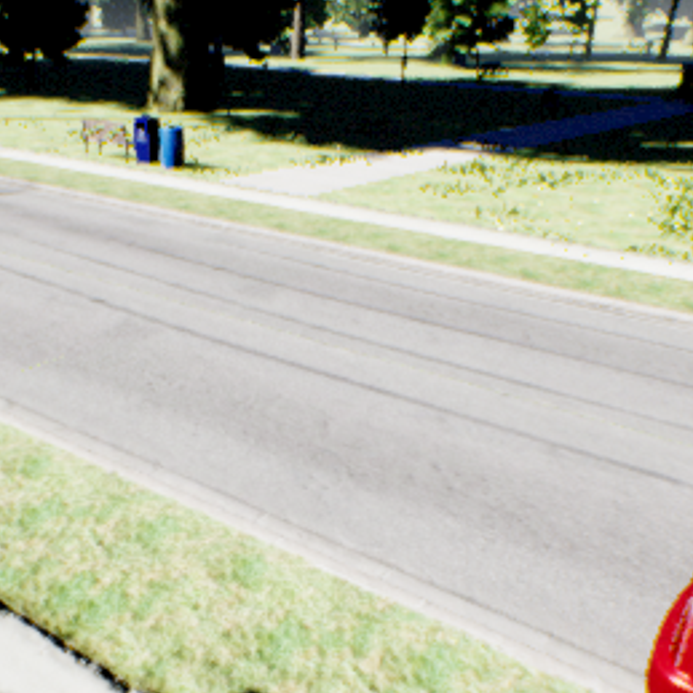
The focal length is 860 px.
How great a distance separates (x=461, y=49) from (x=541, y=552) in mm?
67708

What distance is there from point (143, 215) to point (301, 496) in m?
12.8

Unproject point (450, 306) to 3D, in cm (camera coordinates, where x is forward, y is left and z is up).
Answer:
(1390, -156, 52)

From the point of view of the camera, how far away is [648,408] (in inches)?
410

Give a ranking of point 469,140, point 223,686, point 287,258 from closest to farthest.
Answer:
point 223,686, point 287,258, point 469,140

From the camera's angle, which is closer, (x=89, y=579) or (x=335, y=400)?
(x=89, y=579)

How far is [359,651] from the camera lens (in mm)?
5678

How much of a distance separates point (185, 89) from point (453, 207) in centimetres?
2051

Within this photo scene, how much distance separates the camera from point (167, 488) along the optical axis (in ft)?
25.1

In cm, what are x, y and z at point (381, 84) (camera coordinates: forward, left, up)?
(5747, -179, 1556)

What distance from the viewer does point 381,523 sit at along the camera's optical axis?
756cm

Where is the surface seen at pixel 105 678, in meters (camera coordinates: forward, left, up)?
(5.21, 1.58, -2.17)

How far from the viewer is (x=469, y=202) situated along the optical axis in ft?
72.4

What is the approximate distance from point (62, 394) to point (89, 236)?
7980 millimetres

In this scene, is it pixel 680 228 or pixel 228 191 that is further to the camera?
pixel 228 191

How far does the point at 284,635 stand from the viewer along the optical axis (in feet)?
19.0

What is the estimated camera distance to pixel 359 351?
11.7m

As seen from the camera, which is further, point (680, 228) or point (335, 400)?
point (680, 228)

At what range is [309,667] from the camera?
18.0 ft

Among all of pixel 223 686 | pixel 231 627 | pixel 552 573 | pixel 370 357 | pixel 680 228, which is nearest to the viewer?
pixel 223 686

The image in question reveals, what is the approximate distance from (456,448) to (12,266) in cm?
933

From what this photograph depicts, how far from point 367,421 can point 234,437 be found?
5.05 feet

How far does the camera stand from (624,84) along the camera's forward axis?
62868 mm
